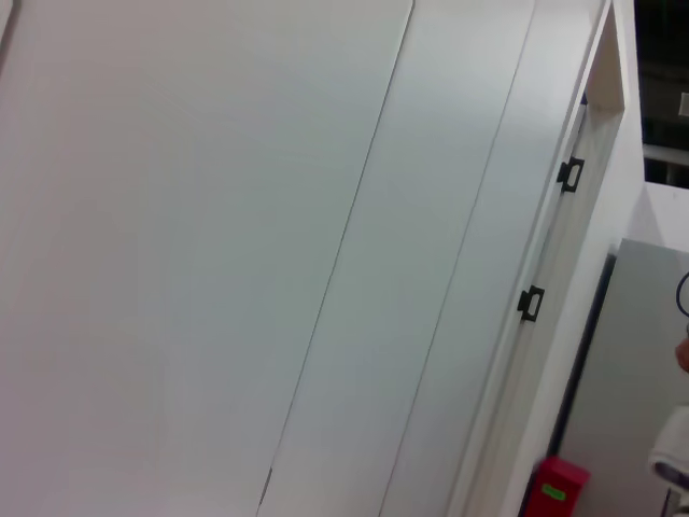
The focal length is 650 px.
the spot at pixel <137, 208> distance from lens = 40 cm.
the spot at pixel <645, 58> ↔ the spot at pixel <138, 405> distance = 608 cm.
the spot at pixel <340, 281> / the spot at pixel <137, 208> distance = 30 cm.
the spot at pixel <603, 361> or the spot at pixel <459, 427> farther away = The spot at pixel <603, 361>.
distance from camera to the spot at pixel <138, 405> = 45 cm.
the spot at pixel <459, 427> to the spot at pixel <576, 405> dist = 226 cm.
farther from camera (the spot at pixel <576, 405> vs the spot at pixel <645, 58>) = The spot at pixel <645, 58>.
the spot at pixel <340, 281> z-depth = 67 cm.
